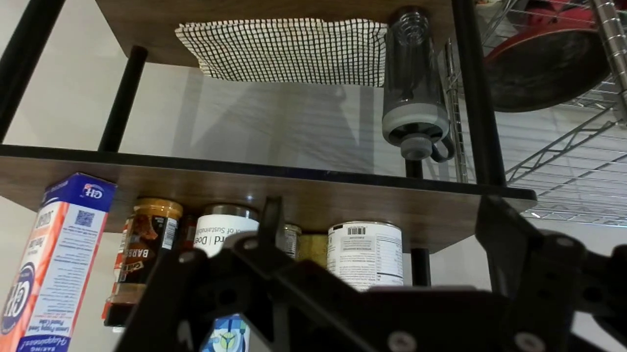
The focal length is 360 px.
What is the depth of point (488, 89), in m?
0.441
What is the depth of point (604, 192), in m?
0.767
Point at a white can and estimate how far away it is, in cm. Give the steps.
Pixel: (365, 254)
Edge pixels: (327, 257), (402, 254)
Span in pixels = sqrt((402 - 327)^2 + (257 - 254)^2) = 75 px
True span: about 9.7 cm
Depth = focal length * true span / span in pixels = 360 * 9.7 / 75 = 46.6 cm
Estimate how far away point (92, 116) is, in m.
0.759
